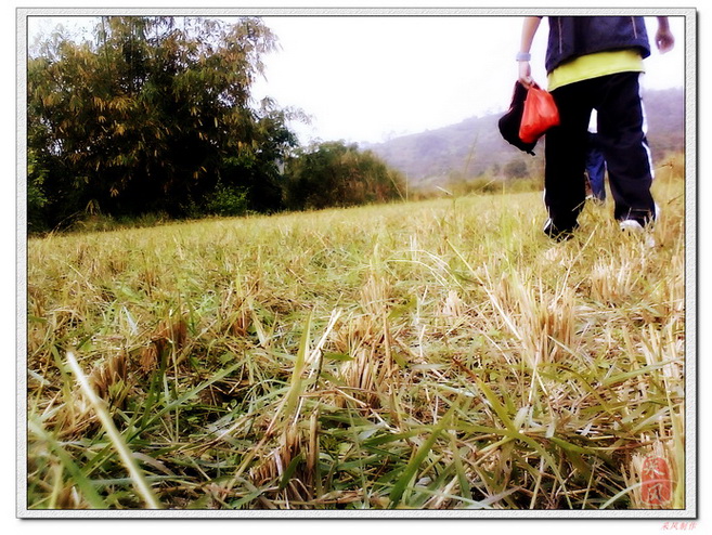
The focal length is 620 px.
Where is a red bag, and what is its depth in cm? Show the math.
Position in the image: (538, 115)
Opposite edges: (530, 142), (543, 90)
Span in pixels = sqrt((543 - 530)^2 + (142 - 90)^2) = 54 px
Real span ≈ 29.0 cm
Depth = focal length * real span / span in pixels = 620 * 29.0 / 54 = 333.0 cm
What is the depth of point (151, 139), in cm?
344.8
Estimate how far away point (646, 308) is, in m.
3.11
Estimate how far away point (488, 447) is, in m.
2.49
